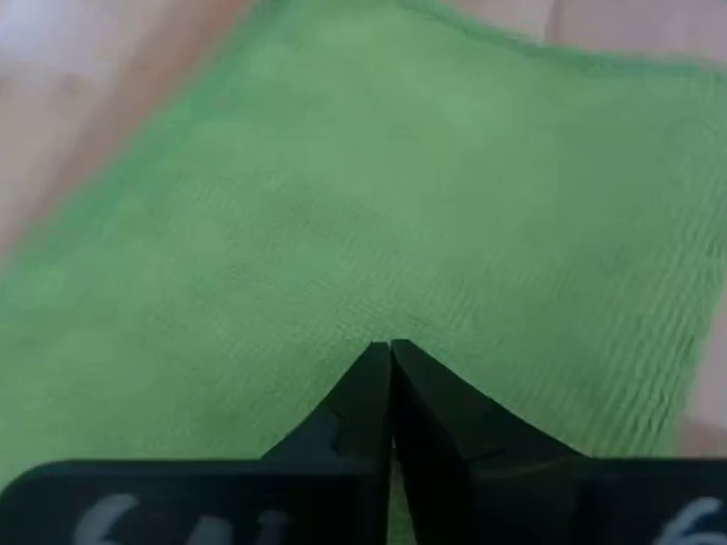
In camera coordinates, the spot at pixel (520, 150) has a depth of 0.138 m.
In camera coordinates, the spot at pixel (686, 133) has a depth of 0.139 m.
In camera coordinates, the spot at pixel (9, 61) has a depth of 0.159 m.
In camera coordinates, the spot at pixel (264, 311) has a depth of 0.117 m.
